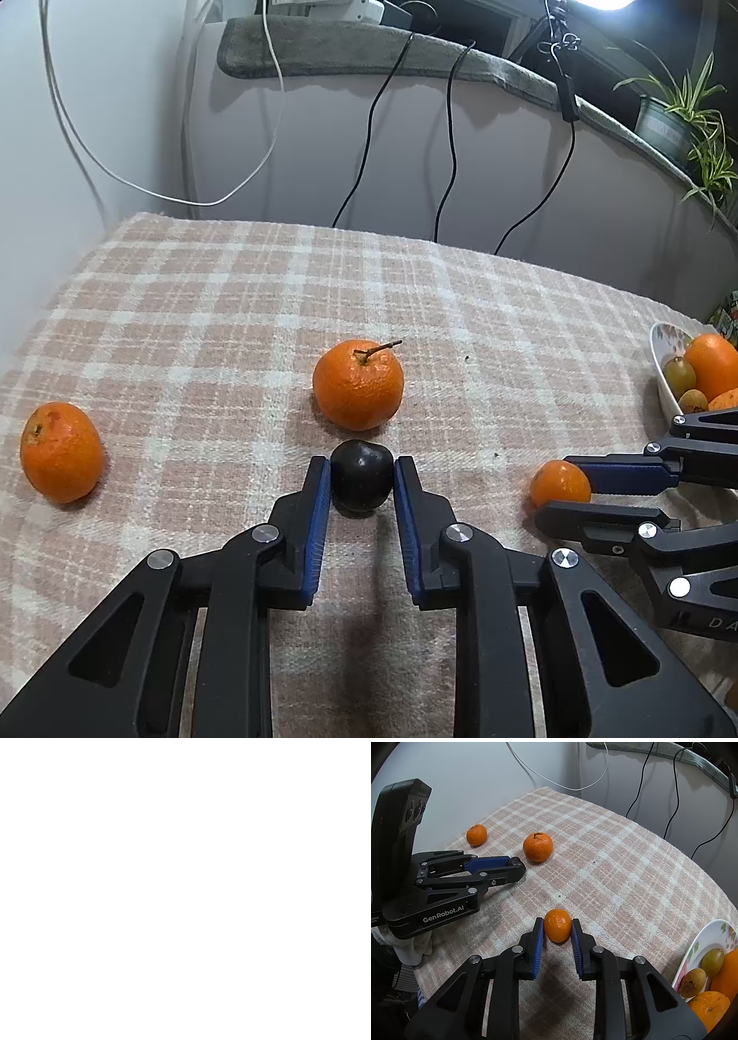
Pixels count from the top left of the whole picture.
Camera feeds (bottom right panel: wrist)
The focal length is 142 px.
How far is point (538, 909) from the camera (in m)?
0.141
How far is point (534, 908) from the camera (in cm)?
14.3
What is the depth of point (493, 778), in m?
0.221
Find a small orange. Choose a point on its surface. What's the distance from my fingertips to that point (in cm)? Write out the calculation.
Where the fingertips would meet: at (556, 925), depth ≈ 12.9 cm
Small orange: at (557, 925), depth ≈ 11.1 cm
Ahead = object depth − fingertip depth = 11.1 − 12.9 = -1.8 cm
Right of the fingertips ≈ 0.1 cm
Down from the fingertips ≈ -0.5 cm
Straight-line distance = √(ahead² + right² + down²) = √((-1.8)² + 0.1² + (-0.5)²) = 1.9 cm
